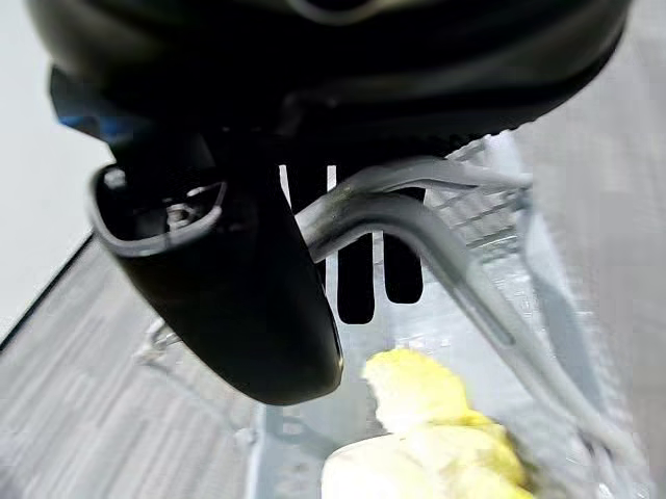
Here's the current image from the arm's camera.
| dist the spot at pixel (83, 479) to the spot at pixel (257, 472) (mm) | 1218 |
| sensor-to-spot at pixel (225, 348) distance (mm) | 73 |
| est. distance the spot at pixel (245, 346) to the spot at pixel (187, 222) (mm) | 31 |
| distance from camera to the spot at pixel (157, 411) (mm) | 1019 |
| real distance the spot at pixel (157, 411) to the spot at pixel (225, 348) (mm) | 1188 |
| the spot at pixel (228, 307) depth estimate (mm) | 66 |
